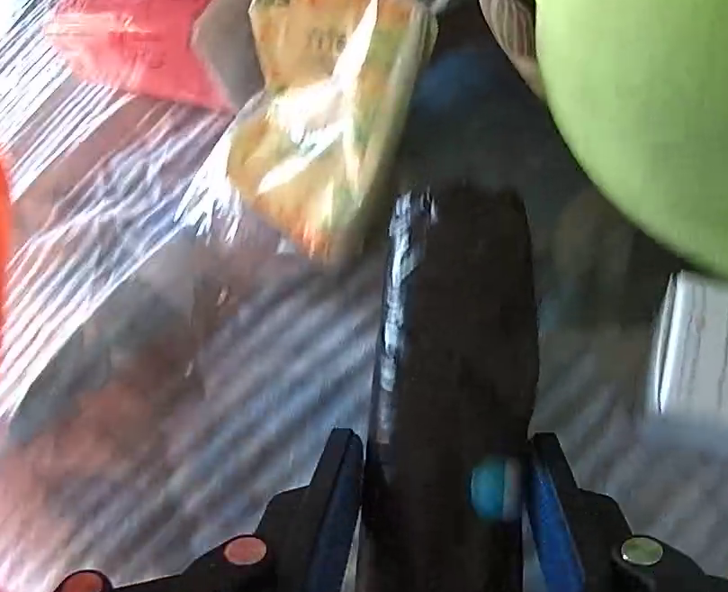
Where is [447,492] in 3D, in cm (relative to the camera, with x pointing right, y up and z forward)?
(1.4, -3.4, 8.9)

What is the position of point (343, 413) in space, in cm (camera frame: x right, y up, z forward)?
(-0.6, -2.9, 13.7)

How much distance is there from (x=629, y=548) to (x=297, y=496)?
5.5 centimetres

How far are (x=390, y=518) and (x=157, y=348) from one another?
0.102 metres

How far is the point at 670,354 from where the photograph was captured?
8.6cm

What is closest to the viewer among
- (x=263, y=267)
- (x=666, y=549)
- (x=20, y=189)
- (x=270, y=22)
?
(x=666, y=549)

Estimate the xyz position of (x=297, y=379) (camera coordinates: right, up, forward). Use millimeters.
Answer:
(-18, -22, 146)

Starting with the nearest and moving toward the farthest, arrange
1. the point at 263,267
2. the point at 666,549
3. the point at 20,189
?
the point at 666,549 < the point at 263,267 < the point at 20,189

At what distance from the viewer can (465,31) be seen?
17.2cm

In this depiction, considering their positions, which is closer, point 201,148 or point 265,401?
point 265,401

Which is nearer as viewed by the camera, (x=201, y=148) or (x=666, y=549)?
(x=666, y=549)

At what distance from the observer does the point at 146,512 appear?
0.143 meters

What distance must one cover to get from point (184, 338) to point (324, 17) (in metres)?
0.099

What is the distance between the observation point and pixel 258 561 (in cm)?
7.3

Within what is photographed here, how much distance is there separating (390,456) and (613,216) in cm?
8.3

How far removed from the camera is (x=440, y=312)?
3.95 inches

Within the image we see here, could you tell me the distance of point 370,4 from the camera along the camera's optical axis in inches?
4.36

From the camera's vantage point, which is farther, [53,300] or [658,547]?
[53,300]

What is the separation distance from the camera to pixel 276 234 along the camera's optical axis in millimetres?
165

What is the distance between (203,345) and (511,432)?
0.324 ft

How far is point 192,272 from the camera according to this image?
17.0 centimetres

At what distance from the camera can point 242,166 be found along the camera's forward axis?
0.137 meters
